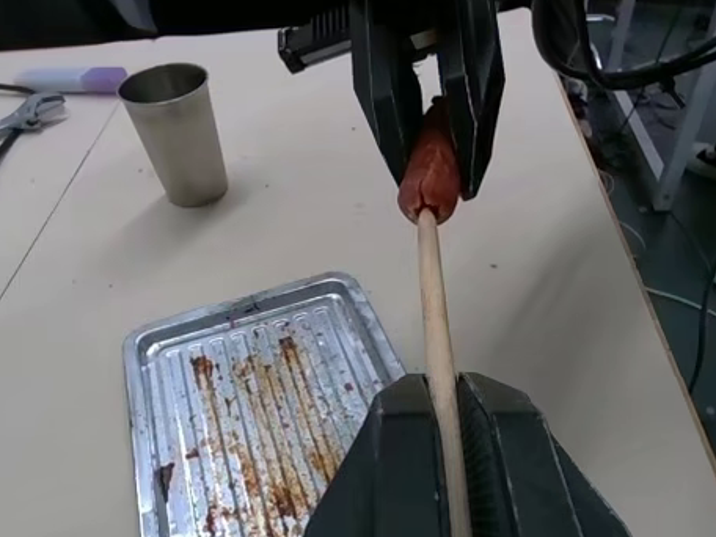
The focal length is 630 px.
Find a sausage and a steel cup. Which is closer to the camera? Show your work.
Sausage: at (429, 175), depth ~ 15.2 cm
Steel cup: at (176, 132), depth ~ 40.4 cm
Compare the depths: 15.2 < 40.4
Closer: sausage
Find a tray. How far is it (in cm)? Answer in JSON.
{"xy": [236, 478], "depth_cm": 28.8}
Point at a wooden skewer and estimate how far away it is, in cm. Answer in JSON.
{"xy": [435, 338], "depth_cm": 10.2}
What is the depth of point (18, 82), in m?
0.62
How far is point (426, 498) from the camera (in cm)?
6.6
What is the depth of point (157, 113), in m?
0.39
